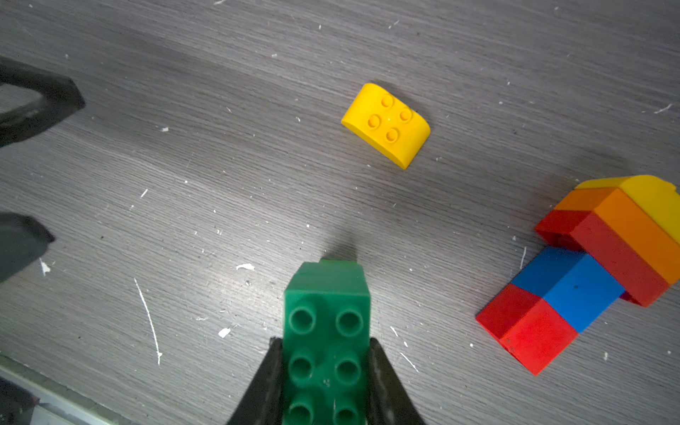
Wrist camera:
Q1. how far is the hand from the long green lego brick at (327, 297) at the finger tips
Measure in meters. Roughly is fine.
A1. 0.03

